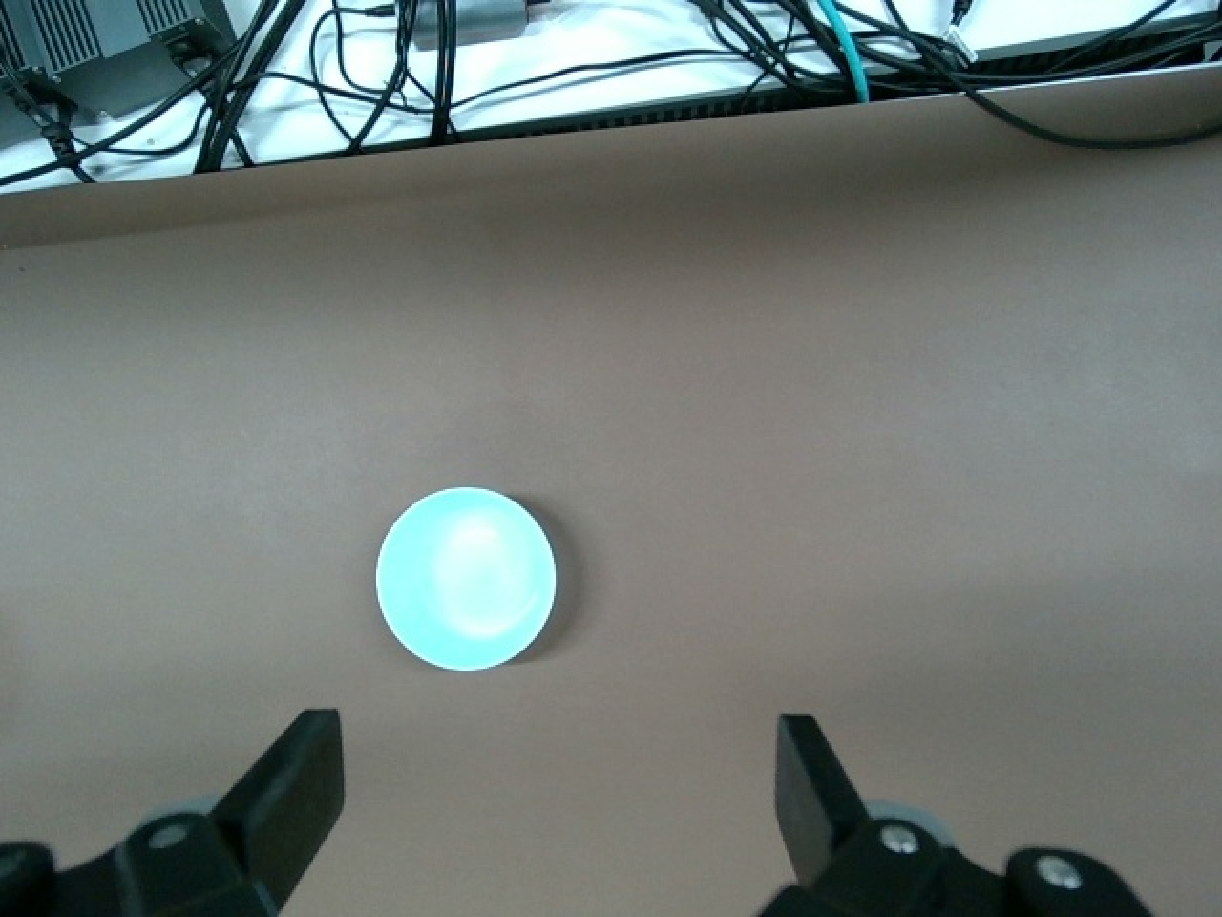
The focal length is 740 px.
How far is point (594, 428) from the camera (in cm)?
52.7
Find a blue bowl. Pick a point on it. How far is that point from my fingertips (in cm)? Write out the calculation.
Where the fingertips would meet: at (567, 730), depth ~ 16.4 cm
Blue bowl: at (466, 575), depth ~ 51.9 cm
Ahead = object depth - fingertip depth = 51.9 - 16.4 = 35.5 cm
Right of the fingertips ~ -9.4 cm
Down from the fingertips ~ 2.1 cm
Straight-line distance = sqrt(ahead**2 + right**2 + down**2) = sqrt(35.5**2 + (-9.4)**2 + 2.1**2) = 36.8 cm
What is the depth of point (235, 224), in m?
0.553
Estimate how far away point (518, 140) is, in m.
0.542
